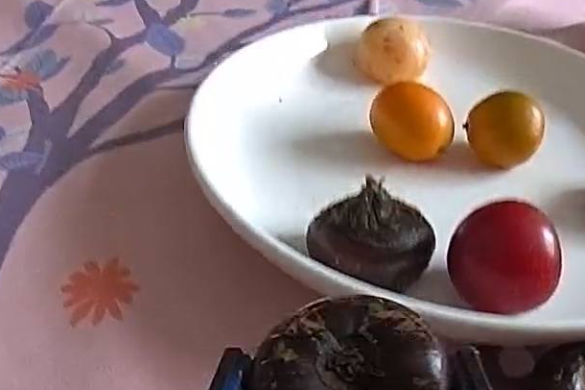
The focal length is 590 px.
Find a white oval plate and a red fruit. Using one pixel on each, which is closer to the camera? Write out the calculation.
White oval plate: pixel (260, 88), depth ≈ 30.7 cm
Red fruit: pixel (504, 256), depth ≈ 18.9 cm
Compare the depths: 18.9 < 30.7
Closer: red fruit
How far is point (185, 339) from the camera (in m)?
0.202
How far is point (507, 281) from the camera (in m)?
0.189
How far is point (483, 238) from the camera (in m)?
0.193
